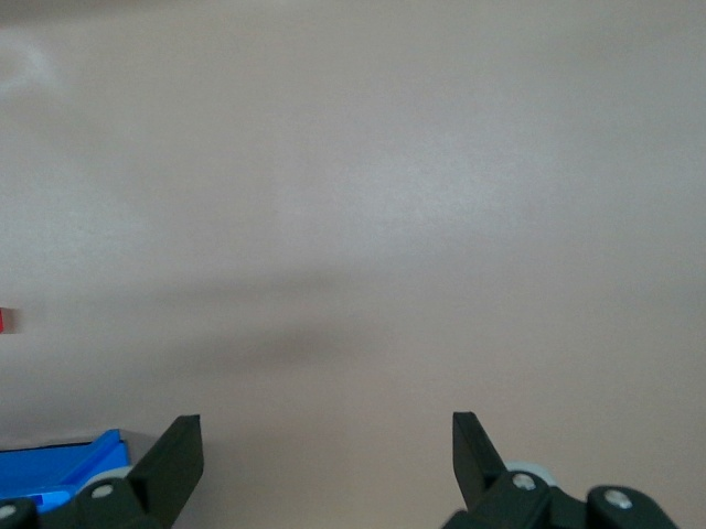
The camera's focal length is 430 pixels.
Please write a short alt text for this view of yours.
Black gripper fingers over a nearly bare pale surface, with a blue object partly in view.
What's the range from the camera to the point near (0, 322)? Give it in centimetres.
Roughly 61 cm
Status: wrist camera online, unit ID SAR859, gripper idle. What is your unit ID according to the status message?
SAR859
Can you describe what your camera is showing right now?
I see a mostly empty, smooth greyish-beige surface, with my two black gripper fingers at the bottom, part of a bright blue object in the lower left and a sliver of something red at the left edge.
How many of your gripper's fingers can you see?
Two
